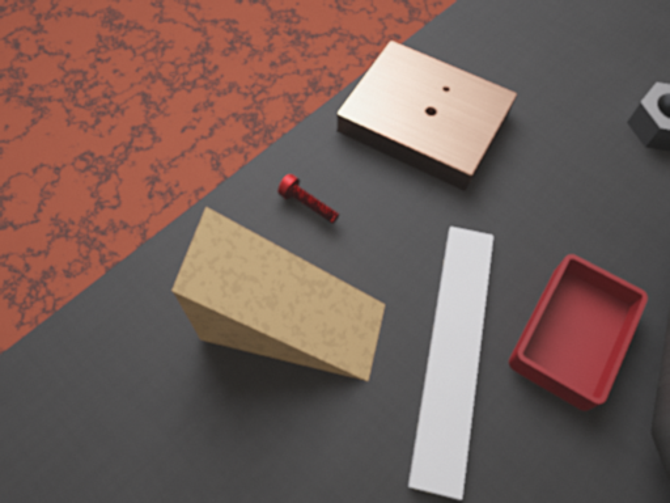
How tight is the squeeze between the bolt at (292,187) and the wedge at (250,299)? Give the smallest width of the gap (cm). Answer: 4.0
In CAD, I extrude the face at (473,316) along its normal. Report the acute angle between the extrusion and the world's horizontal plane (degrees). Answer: 90
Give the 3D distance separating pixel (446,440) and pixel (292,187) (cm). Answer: 16.7
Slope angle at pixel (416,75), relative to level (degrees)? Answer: 0
